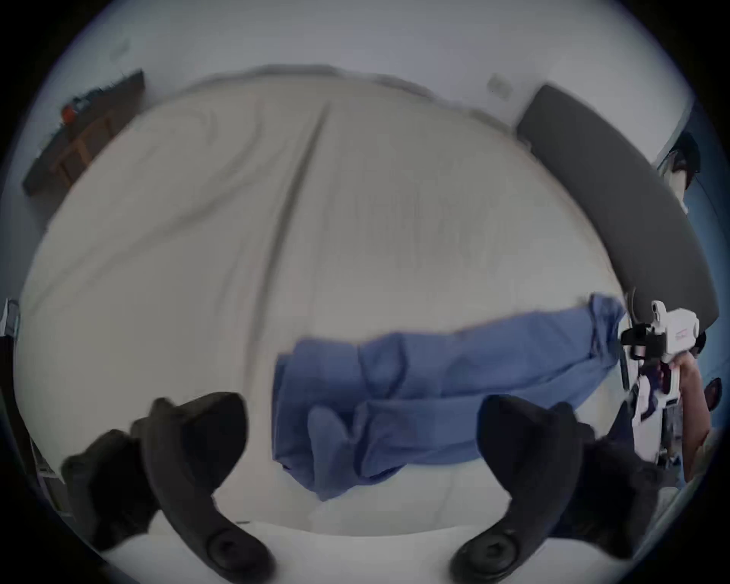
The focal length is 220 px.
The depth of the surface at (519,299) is 247 mm.
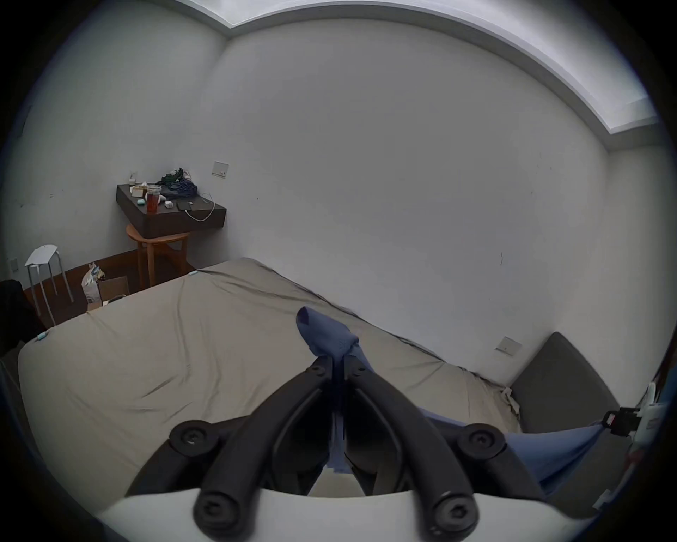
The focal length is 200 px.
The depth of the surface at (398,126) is 771 mm.
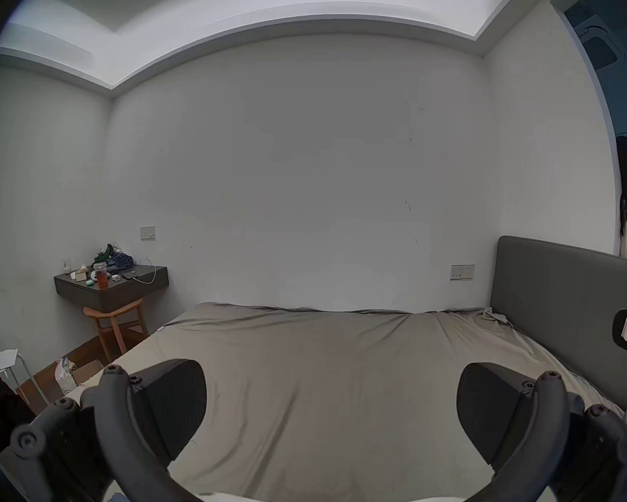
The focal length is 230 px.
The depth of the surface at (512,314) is 912 mm.
